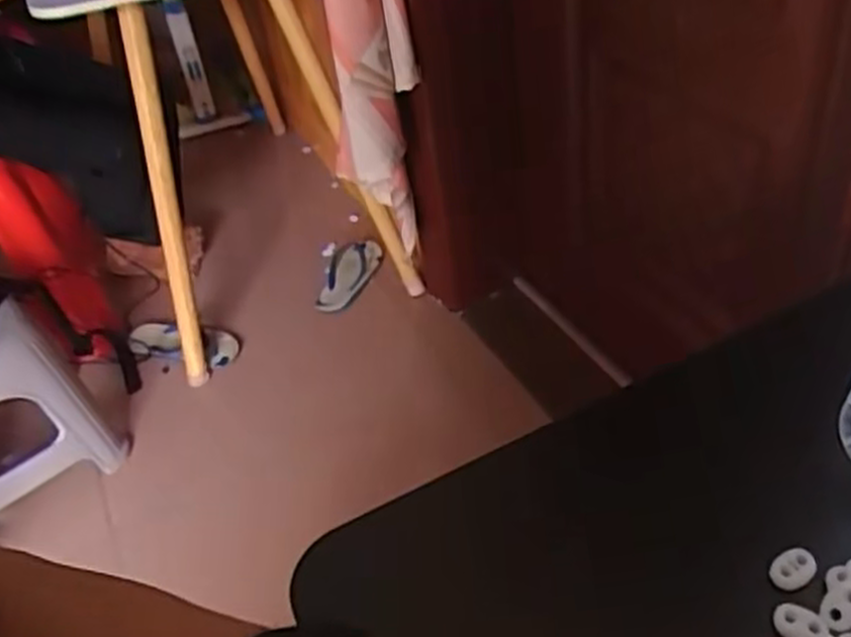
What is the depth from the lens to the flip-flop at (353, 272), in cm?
177.2
